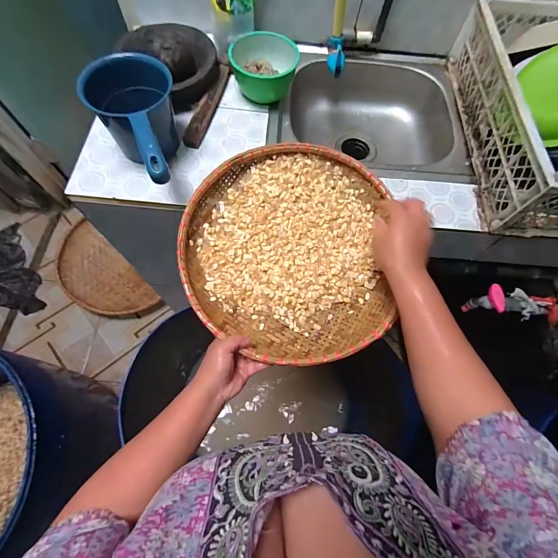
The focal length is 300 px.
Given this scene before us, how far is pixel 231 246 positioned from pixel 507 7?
2.570 ft

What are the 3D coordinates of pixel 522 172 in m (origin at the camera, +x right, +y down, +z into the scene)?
(0.405, -0.178, 0.505)

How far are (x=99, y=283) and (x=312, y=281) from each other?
4.148 feet

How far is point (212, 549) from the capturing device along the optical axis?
8.02 inches

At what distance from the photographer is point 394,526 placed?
0.207 m

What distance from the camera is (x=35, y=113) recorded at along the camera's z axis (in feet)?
3.969

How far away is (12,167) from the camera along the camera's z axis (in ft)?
4.048

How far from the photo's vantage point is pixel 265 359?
1.391 ft

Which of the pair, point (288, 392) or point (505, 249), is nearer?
point (505, 249)

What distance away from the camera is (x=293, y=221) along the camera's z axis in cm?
52.2

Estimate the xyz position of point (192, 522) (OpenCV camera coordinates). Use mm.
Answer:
(-64, 181, 225)

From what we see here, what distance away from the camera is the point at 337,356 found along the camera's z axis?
16.94 inches

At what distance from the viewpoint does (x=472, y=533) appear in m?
0.216

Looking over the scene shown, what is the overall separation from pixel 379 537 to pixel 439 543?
40 millimetres

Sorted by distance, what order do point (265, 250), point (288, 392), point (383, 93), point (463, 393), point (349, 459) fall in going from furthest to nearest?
1. point (288, 392)
2. point (383, 93)
3. point (265, 250)
4. point (463, 393)
5. point (349, 459)

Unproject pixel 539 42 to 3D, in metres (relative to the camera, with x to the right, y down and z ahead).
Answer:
(0.518, -0.471, 0.603)

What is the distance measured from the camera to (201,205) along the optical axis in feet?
1.646

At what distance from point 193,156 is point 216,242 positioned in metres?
0.204

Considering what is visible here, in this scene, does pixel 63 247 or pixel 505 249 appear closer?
pixel 505 249

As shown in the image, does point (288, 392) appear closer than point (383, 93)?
No

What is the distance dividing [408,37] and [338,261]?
2.023 ft

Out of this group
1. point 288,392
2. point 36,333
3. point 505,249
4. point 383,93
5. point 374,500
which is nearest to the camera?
point 374,500

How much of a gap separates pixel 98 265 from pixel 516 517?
5.237 ft
